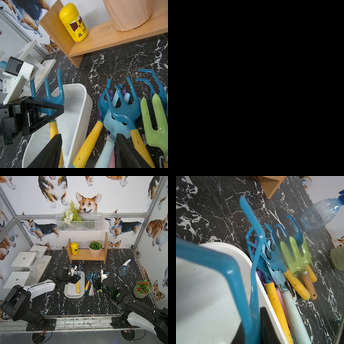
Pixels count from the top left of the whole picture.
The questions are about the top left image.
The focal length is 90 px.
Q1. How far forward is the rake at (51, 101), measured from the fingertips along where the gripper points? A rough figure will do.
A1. 13cm forward.

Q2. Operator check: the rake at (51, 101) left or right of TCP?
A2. Easy: left.

